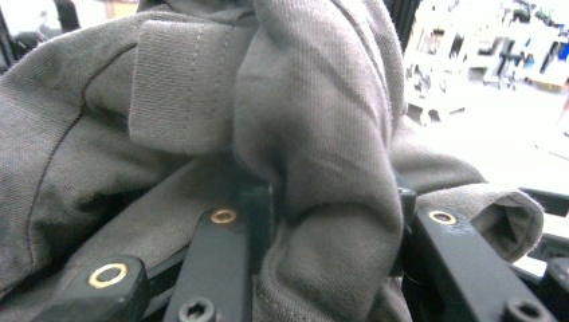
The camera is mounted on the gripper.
Q: Tell me the distance between the surface at (450, 254) and the surface at (357, 246). Answer in mm. Digits only.
A: 20
Q: the surface at (474, 99) further from lens than the surface at (306, 146)
A: yep
Q: Which lies at a shorter distance from the camera: the surface at (318, 90) or the surface at (526, 160)?
A: surface at (318, 90)
